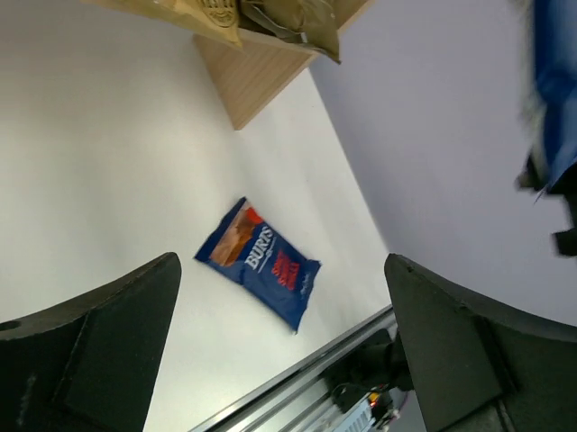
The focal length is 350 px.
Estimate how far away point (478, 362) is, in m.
0.080
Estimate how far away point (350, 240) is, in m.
0.734
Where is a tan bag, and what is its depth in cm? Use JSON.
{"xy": [213, 18], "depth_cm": 31.4}
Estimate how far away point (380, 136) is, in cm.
86.5
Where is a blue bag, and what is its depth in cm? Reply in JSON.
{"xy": [243, 249], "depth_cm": 50.8}
